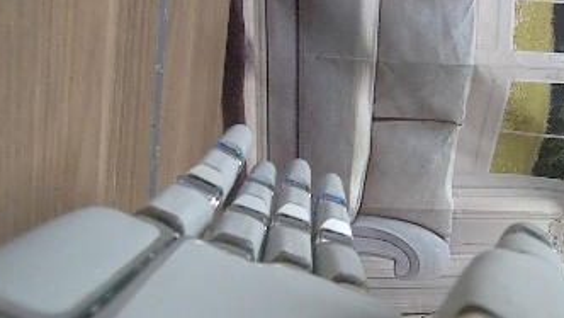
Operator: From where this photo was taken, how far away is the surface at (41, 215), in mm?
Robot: About 226 millimeters
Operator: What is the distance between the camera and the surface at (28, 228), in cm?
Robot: About 21.8 centimeters
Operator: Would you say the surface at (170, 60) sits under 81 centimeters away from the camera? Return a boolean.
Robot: True
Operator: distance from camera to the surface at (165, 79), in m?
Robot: About 0.364 meters
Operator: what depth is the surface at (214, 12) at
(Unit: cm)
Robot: About 50.4 centimeters
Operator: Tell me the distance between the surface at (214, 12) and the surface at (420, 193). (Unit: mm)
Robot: About 396 millimeters
